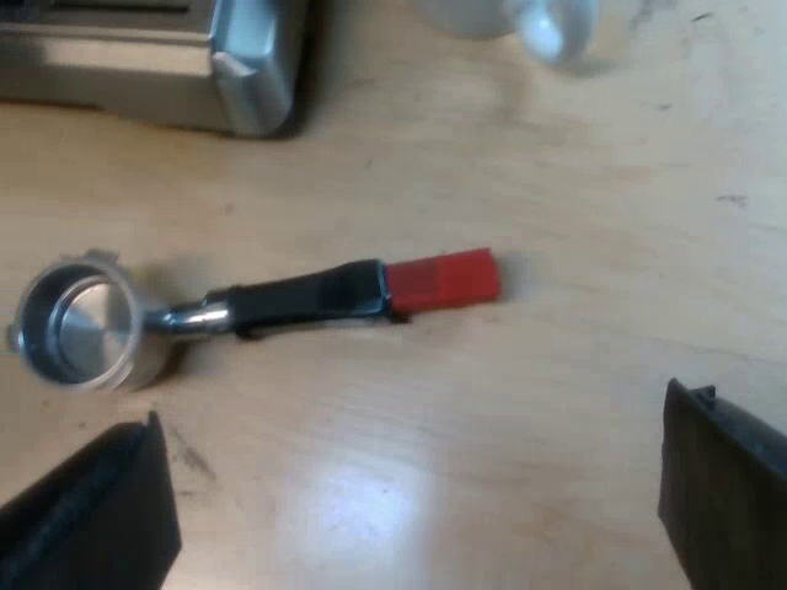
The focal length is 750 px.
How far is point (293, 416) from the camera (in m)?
0.34
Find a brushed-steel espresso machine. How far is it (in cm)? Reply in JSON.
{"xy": [201, 64], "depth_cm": 32.2}
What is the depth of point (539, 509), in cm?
31.6
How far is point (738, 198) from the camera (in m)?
0.34
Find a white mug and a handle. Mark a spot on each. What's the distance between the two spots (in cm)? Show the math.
White mug: pixel (556, 30), depth ≈ 33.5 cm
Handle: pixel (351, 289), depth ≈ 31.8 cm
Offset across the image ≈ 14.6 cm
Depth offset = 33.5 - 31.8 = 1.7 cm
Distance = √(offset across the image² + depth offset²) = √(14.6² + 1.7²) = 14.7 cm
